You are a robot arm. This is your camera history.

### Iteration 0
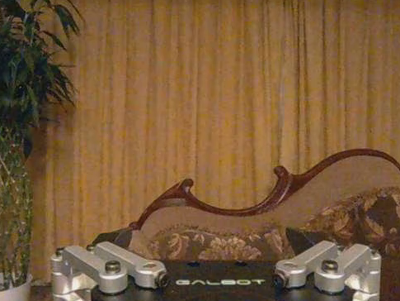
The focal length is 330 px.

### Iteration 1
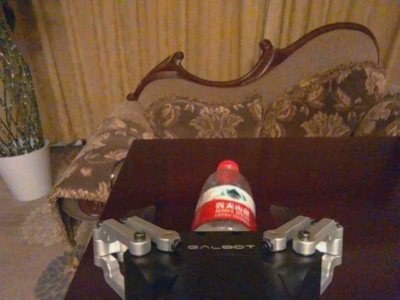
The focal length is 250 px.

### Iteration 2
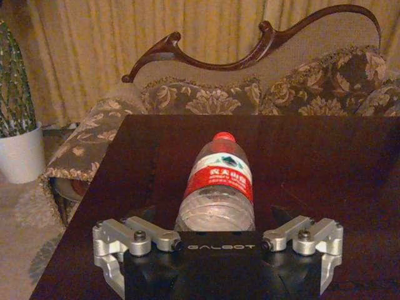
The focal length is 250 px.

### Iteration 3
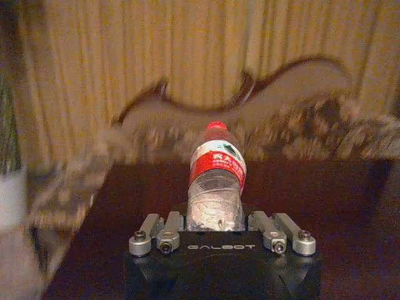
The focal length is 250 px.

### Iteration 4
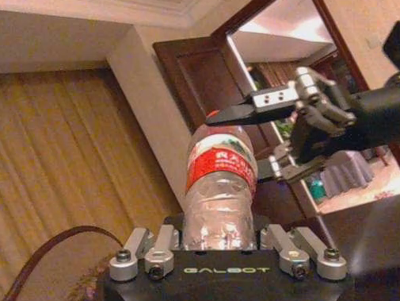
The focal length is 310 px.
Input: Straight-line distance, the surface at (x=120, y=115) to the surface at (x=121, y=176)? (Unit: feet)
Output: 1.8
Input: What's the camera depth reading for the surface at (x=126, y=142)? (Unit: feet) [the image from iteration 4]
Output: 8.1
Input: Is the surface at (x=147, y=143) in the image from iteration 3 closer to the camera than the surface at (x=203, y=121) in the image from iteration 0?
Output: Yes
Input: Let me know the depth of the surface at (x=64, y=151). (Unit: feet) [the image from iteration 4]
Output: 6.8
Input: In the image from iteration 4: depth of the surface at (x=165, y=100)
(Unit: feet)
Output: 7.0
